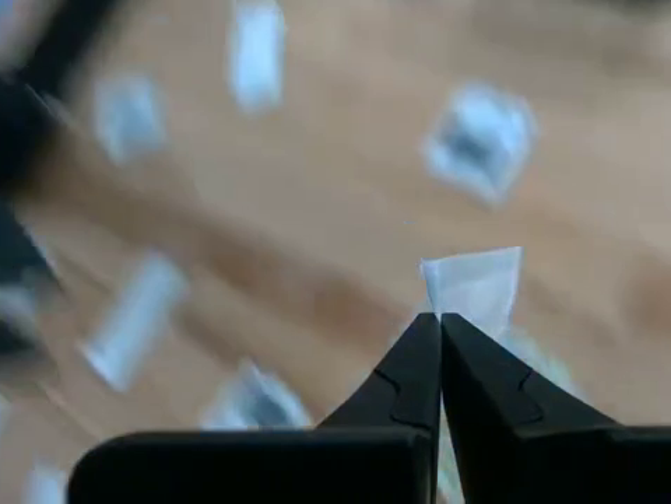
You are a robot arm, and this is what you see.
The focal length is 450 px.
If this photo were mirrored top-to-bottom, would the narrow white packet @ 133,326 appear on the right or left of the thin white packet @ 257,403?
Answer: left
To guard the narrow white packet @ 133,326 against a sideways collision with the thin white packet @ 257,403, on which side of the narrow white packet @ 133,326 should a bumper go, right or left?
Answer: right
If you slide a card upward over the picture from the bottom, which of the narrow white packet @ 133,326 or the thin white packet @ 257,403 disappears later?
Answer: the narrow white packet
